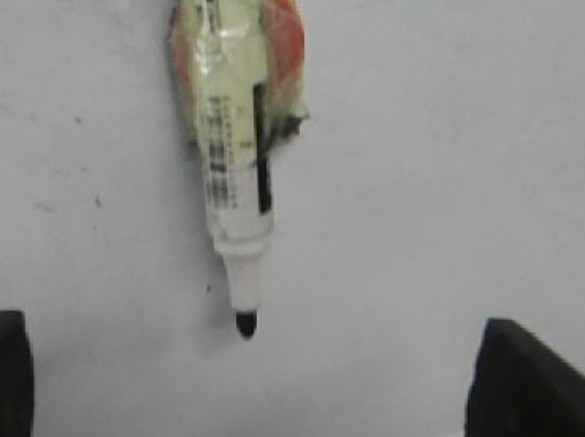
[INFO] the spot at pixel (458, 369) range from camera: 219 millimeters.
[INFO] 3D distance between the spot at pixel (458, 369) and the spot at pixel (237, 152): 99 millimeters.
[INFO] distance the spot at pixel (367, 420) to the spot at pixel (533, 78): 100 millimeters.
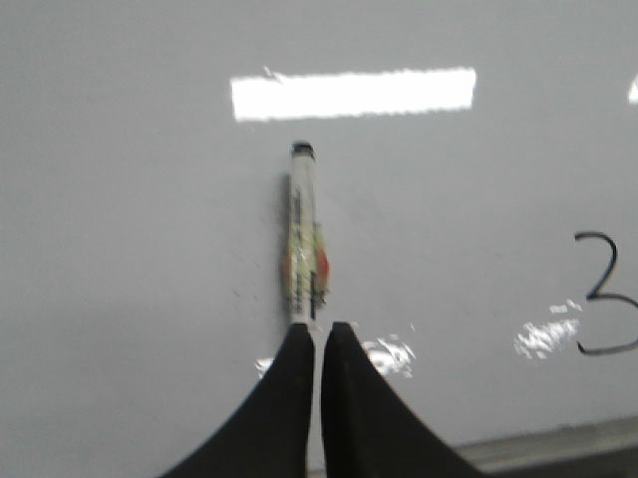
[INFO] the spot at pixel (223, 21) range from camera: 349 millimeters.
[INFO] 3D distance between the spot at pixel (19, 280) and the spot at pixel (560, 87): 398 millimeters.
[INFO] distance the spot at pixel (136, 166) to the spot at pixel (420, 152): 194 millimeters.
